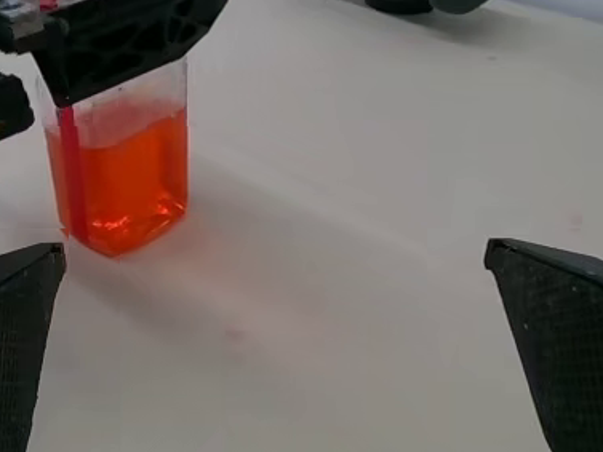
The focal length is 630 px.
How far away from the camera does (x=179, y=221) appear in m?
0.299

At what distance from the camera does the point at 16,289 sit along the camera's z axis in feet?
0.255

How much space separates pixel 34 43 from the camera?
169mm

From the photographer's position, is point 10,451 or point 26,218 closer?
point 10,451

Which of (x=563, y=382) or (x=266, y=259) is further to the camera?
(x=266, y=259)

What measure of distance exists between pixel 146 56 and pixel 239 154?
0.482 feet

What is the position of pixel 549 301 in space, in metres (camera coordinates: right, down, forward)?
(0.034, 0.010, 0.091)

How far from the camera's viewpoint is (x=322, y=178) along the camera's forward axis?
339 mm

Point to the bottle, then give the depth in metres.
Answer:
[127,179], 0.268 metres

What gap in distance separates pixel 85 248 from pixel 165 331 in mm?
65

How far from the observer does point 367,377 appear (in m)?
0.233

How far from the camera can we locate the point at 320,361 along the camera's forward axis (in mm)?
237

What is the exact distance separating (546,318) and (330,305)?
0.565 feet

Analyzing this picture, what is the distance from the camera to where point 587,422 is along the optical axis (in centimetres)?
8.2

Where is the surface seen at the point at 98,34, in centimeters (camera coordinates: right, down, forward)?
(-6.1, -5.9, 18.4)

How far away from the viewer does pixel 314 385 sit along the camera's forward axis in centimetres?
22.8

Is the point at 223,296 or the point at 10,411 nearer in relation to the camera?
the point at 10,411

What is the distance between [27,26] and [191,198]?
158 millimetres
